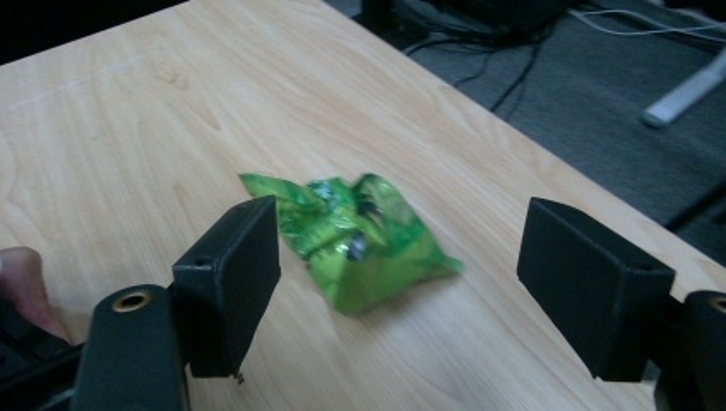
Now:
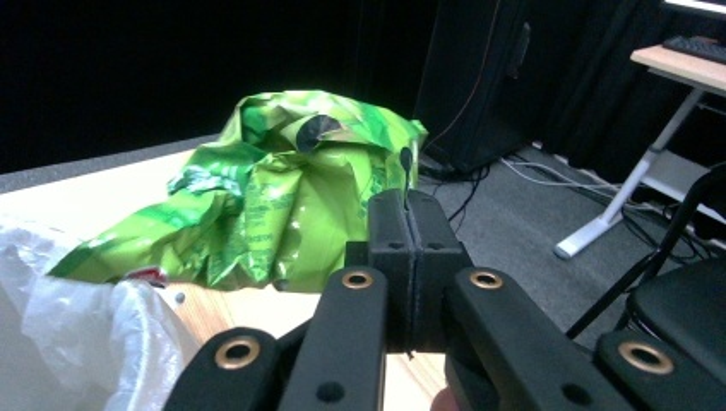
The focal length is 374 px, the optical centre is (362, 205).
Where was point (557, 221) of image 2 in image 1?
[645, 81]
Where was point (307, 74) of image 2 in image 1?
out of view
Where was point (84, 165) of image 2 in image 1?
hidden
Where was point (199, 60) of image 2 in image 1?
out of view
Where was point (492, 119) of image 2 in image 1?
out of view
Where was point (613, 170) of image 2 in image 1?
out of view
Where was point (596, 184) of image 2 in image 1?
[700, 25]
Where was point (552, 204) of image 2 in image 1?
[638, 61]
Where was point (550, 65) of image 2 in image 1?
out of view
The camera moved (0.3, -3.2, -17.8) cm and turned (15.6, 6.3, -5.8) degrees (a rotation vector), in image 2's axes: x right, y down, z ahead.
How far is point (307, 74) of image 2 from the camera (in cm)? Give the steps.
In image 1: out of view, so can't triangulate
Depth ~ 152.9 cm
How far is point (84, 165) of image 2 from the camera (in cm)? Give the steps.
In image 1: hidden, so can't triangulate
Depth ~ 112.3 cm
